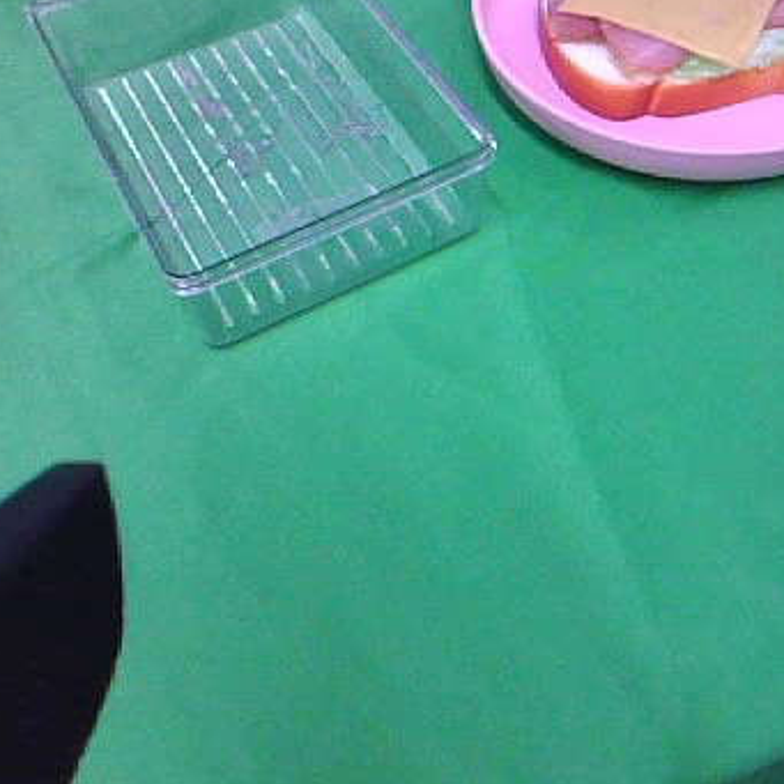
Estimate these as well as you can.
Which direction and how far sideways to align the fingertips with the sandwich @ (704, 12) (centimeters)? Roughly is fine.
11 cm to the right.
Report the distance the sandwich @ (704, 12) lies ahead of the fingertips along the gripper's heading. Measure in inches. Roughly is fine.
16 in.
